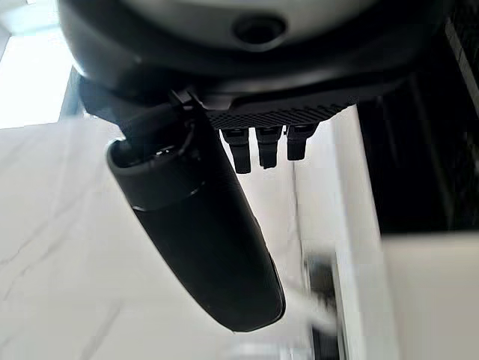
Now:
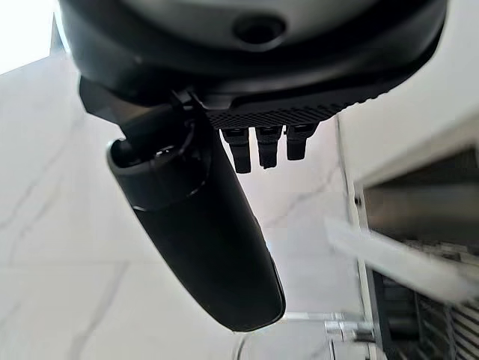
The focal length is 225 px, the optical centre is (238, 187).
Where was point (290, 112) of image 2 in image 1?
on the gripper
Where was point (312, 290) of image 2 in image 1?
[272, 330]
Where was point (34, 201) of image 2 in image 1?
[40, 243]
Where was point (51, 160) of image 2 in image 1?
[62, 209]
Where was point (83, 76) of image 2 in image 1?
on the gripper
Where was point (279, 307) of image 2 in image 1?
on the gripper
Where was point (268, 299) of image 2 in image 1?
on the gripper
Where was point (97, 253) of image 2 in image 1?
[96, 294]
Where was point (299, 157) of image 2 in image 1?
on the gripper
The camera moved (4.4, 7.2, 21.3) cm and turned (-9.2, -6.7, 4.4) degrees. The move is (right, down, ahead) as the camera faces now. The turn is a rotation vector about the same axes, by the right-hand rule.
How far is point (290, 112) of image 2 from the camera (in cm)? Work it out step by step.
Match in image 1: it moves with the camera, so can't triangulate
Depth ≈ 6.5 cm
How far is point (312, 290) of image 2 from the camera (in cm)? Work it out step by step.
Match in image 1: (272, 330)
Lens distortion: small
Corrected for the turn = (272, 330) rotated by (9.2, 6.7, -4.4) degrees = (305, 283)
Disparity in x = 305 − 312 = -7 px, too small to triangulate
Depth ≈ 54.9 cm
